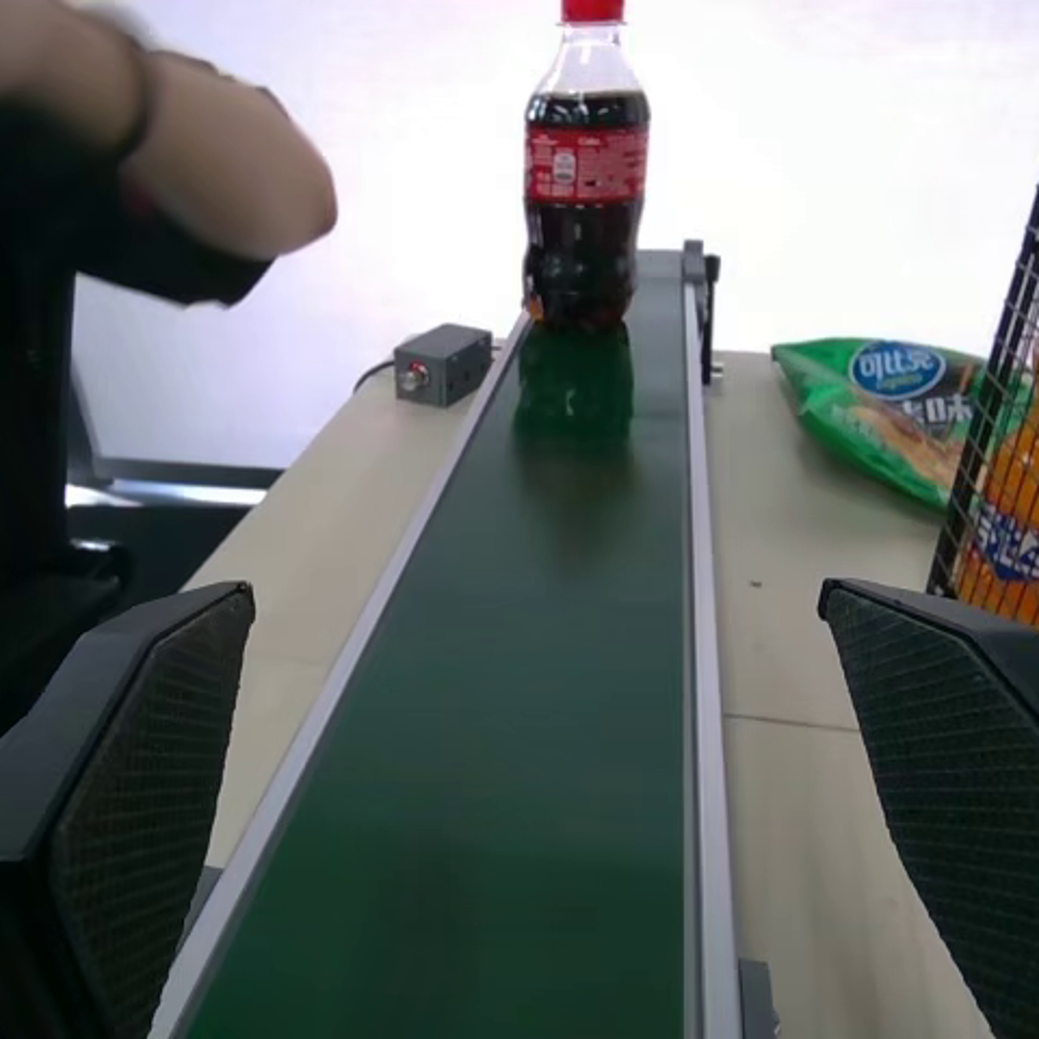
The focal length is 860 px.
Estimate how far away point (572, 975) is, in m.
0.145
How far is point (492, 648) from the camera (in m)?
0.223
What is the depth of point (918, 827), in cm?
8.3
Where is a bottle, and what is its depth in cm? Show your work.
Location: (587, 109)
Edges: (526, 164), (645, 166)
Span in pixels = sqrt((645 - 526)**2 + (166 - 164)**2) = 119 px
Real span ~ 5.9 cm
Distance = focal length * real span / span in pixels = 860 * 5.9 / 119 = 42.6 cm
